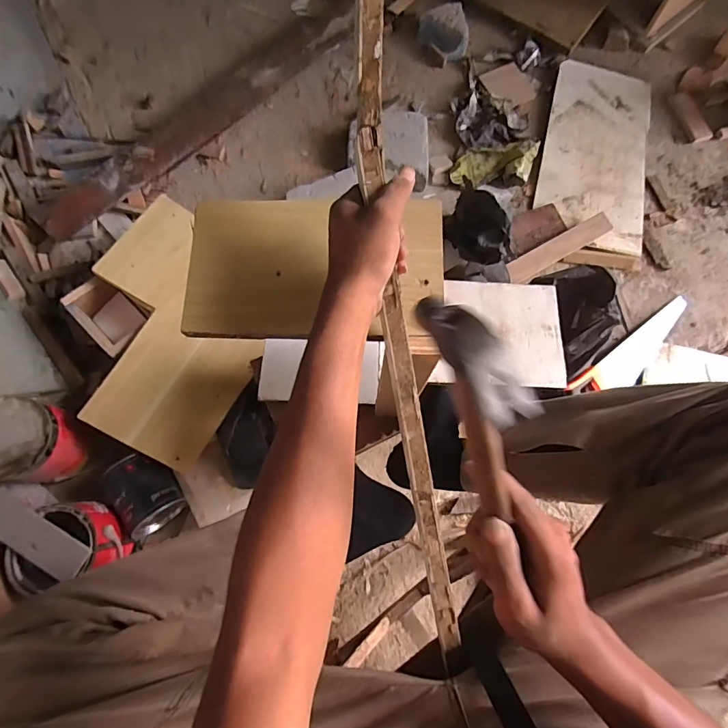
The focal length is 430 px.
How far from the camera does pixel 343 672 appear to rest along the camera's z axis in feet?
1.37

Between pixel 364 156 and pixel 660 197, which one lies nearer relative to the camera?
pixel 364 156

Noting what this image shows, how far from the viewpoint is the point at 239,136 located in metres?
1.17

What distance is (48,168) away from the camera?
3.655ft

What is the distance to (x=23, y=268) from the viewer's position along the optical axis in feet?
3.28

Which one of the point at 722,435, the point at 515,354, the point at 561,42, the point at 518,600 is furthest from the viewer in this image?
the point at 561,42

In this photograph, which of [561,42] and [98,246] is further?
[561,42]

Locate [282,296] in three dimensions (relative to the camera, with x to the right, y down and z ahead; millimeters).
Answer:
(-80, -66, 425)

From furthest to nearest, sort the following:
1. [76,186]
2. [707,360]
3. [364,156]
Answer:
[76,186]
[707,360]
[364,156]

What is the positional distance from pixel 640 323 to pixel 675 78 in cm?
77.6

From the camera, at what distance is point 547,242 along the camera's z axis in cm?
106.8

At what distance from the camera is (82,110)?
1187 millimetres

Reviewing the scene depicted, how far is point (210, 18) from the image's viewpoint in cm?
130.3

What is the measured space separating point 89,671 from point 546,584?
39.5 cm

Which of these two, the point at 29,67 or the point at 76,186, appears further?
the point at 29,67

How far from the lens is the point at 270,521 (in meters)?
0.28

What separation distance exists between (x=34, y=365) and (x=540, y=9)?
63.74 inches

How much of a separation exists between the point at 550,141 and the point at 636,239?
34.0 centimetres

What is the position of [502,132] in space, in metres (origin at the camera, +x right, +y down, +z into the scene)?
(0.363, -0.604, 1.133)

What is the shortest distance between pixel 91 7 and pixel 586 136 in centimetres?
150.9

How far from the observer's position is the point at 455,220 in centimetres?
104.7

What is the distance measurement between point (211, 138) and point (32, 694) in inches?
45.32

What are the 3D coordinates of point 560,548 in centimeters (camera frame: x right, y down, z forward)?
(13.3, 12.5, 29.4)
